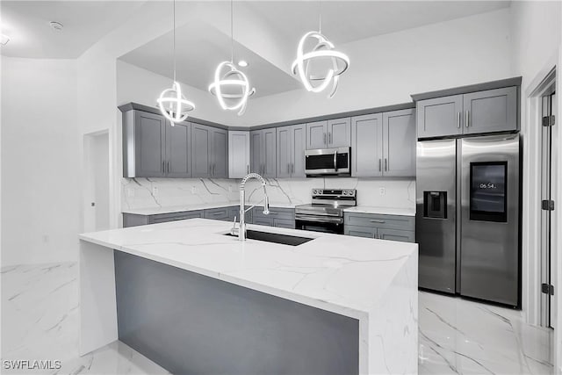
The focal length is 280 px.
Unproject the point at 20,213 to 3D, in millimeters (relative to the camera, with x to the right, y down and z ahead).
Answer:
(-3864, 391, 4184)

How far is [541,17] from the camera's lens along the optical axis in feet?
7.10

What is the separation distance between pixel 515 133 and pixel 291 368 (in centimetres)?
296

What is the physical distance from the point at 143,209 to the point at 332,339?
11.3 ft

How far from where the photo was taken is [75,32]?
3.72m

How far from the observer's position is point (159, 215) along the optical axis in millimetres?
3553

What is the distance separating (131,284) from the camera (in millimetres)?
2168

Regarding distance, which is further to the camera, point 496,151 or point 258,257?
point 496,151

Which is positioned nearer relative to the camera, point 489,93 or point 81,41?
point 489,93

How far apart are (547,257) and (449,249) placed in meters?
0.80

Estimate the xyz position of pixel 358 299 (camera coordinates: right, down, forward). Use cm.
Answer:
(26, 38, 95)

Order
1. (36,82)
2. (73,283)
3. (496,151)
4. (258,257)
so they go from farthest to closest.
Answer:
(36,82), (73,283), (496,151), (258,257)

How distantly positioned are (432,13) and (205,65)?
2982mm

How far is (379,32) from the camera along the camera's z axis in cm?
398

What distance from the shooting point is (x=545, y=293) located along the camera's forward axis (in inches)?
93.4

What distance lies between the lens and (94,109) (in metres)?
4.11

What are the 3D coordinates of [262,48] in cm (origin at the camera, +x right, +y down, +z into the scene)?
(-23, -179, 363)

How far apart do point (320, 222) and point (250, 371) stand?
254cm

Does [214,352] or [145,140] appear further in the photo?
[145,140]

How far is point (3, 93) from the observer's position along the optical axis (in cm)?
405

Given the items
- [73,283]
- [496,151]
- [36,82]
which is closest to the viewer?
[496,151]

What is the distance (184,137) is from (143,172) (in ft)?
2.80

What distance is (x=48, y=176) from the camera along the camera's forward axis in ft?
14.3
